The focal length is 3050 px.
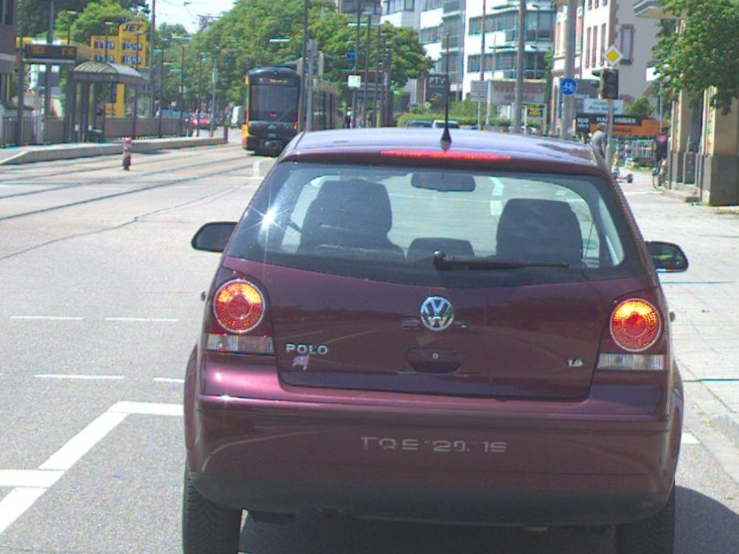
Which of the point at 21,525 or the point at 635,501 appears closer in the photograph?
the point at 635,501

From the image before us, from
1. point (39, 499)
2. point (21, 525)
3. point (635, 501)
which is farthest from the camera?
point (39, 499)

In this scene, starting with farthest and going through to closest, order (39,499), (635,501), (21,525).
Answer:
(39,499) → (21,525) → (635,501)

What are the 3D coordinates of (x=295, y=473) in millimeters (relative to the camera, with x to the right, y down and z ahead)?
(-229, 604, 9479)

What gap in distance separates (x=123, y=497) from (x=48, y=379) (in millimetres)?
4922

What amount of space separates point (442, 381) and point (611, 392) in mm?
532

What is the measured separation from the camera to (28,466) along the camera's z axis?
1256 centimetres

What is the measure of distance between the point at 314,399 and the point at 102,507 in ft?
7.02

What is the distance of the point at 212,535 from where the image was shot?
9.75m

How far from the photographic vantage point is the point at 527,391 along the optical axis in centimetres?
947

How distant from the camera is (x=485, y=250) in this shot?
9.85 metres

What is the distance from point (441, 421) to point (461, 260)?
0.70 meters

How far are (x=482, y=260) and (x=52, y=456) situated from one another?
3.55 metres

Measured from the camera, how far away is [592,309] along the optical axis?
9.55 meters

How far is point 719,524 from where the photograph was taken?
11.8 meters

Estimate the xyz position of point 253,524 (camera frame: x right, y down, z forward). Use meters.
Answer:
(-0.37, 0.79, 9.84)

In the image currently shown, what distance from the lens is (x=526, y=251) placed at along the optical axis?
9.96 m

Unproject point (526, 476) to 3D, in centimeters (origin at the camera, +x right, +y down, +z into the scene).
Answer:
(49, 61, 943)

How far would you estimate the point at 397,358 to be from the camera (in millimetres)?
9507

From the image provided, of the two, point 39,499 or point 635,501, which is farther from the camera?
point 39,499

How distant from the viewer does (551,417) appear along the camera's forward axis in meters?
9.48

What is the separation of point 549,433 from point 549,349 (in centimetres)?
26
